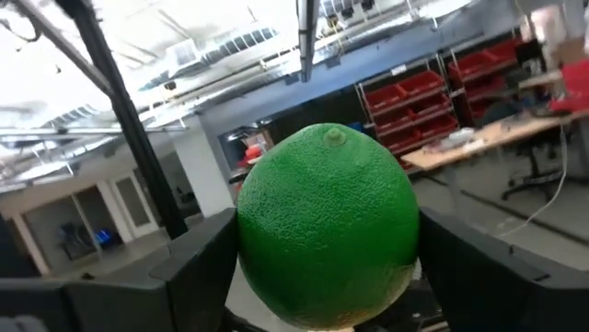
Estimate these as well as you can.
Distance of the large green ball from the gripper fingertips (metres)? 0.024m
